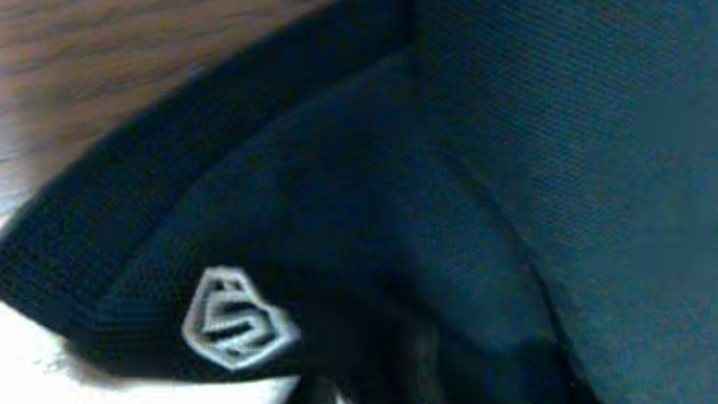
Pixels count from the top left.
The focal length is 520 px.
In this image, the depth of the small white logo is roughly 9.6cm.
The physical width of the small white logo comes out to 1.9cm.
